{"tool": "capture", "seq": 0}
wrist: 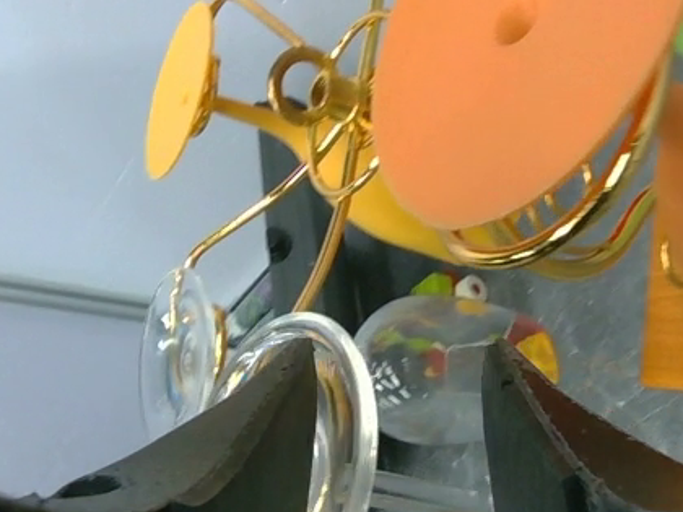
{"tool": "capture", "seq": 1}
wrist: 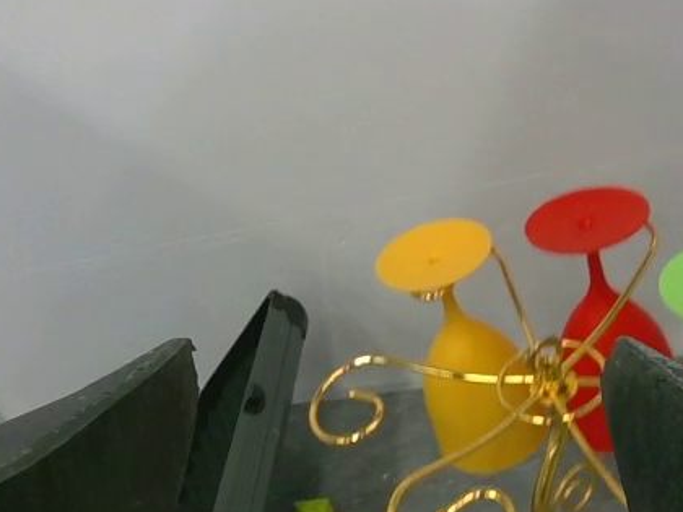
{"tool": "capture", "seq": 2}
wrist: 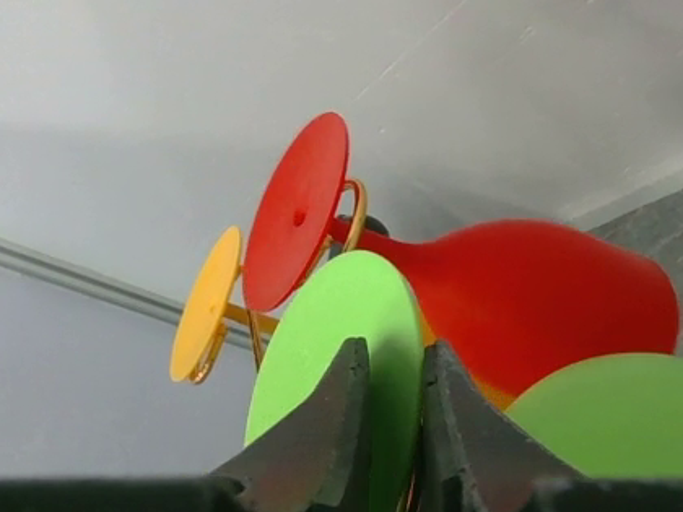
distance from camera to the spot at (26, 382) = 1001 millimetres
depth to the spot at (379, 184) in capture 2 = 696 millimetres
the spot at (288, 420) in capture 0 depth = 110 millimetres
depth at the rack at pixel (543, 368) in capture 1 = 346 millimetres
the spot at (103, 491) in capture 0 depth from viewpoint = 73 millimetres
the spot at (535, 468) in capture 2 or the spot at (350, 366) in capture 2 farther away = the spot at (350, 366) in capture 2
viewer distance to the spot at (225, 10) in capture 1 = 646 millimetres
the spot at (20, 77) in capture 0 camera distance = 674 millimetres
